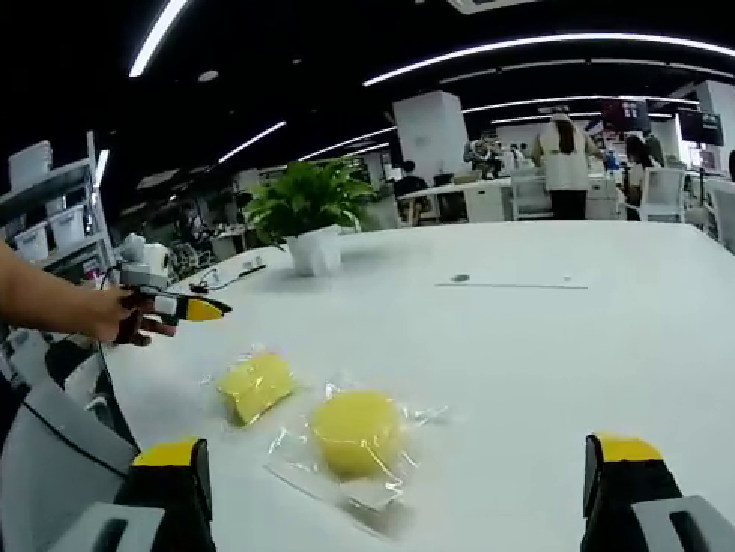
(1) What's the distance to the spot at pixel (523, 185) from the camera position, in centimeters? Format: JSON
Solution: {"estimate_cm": 273.9}
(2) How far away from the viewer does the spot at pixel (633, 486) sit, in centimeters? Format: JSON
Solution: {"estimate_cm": 5.0}
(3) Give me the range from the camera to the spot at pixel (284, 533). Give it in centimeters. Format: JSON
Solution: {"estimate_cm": 17.9}
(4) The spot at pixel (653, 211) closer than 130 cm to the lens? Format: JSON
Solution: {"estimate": false}
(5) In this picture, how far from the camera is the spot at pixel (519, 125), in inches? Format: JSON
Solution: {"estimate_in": 205.8}
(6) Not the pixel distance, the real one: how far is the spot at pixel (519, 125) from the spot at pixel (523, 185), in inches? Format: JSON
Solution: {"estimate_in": 140.0}
